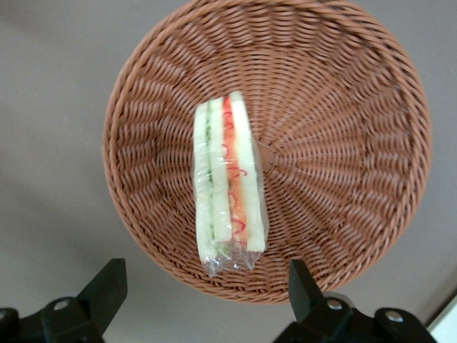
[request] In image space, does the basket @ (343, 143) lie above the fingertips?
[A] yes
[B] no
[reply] [A] yes
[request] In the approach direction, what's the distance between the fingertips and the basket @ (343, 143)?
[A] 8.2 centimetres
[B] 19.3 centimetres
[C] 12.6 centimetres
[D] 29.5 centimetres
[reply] [C] 12.6 centimetres
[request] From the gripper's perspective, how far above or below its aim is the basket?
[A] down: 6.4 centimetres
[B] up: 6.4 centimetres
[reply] [B] up: 6.4 centimetres
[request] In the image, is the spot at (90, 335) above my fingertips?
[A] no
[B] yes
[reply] [A] no
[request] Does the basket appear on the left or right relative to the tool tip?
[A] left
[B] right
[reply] [B] right
